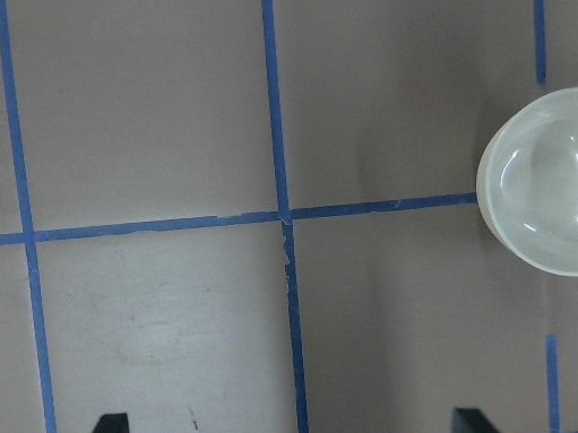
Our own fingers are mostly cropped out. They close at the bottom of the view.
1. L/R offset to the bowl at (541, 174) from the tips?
Best guess: 0.256 meters to the right.
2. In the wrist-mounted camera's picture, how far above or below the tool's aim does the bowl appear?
0.075 meters up relative to the gripper axis.
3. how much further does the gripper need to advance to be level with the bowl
I'd say 0.333 meters.
